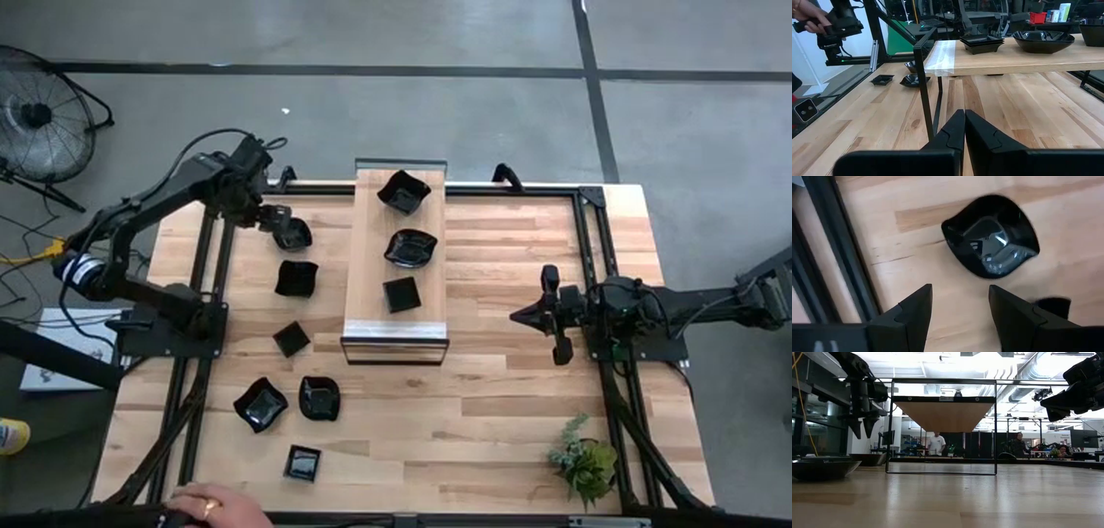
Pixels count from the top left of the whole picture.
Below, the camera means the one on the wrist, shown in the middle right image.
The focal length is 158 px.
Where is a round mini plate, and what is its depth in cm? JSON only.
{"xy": [990, 236], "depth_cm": 19.1}
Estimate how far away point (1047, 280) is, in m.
0.21
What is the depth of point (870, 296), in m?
0.19
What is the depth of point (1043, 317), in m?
0.06
